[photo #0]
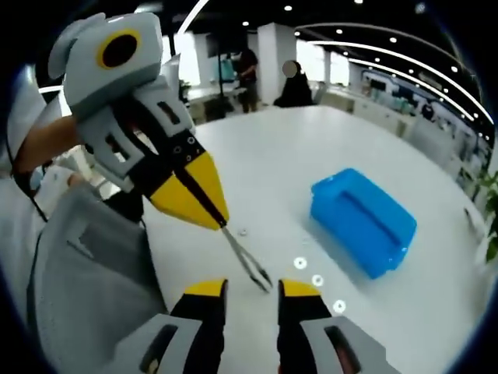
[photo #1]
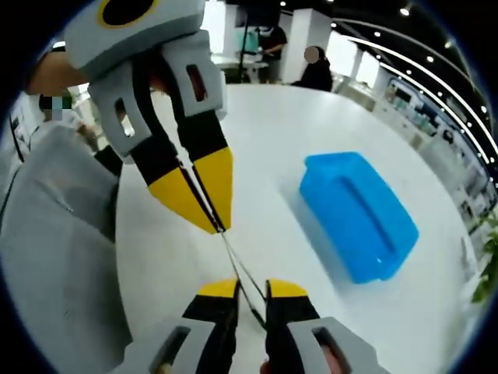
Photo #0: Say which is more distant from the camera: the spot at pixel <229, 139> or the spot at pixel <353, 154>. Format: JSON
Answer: {"estimate": "spot at pixel <229, 139>"}
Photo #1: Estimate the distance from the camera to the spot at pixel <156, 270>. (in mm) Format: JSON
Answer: {"estimate_mm": 140}
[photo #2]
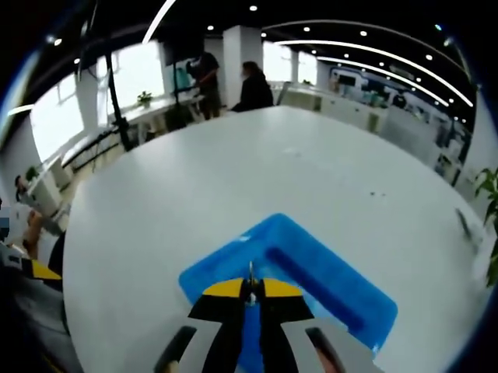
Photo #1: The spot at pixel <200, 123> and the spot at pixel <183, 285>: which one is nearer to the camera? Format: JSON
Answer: {"estimate": "spot at pixel <200, 123>"}
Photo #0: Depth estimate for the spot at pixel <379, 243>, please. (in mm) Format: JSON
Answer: {"estimate_mm": 204}
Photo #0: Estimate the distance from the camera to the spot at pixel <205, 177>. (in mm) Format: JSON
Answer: {"estimate_mm": 99}
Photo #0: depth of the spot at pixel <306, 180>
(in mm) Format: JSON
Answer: {"estimate_mm": 331}
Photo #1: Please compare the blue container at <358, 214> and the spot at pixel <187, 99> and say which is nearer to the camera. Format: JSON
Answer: {"estimate": "spot at pixel <187, 99>"}
